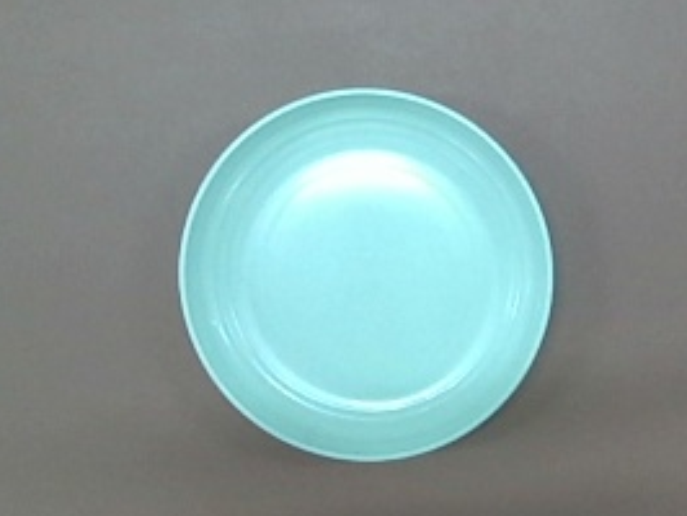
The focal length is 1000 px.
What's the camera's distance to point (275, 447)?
56.8 centimeters.
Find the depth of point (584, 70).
54.1 centimeters.
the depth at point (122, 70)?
56.2 centimeters.
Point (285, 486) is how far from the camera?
56.9 centimeters.
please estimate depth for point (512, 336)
53.6 centimeters.
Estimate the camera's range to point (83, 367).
57.4 centimeters.
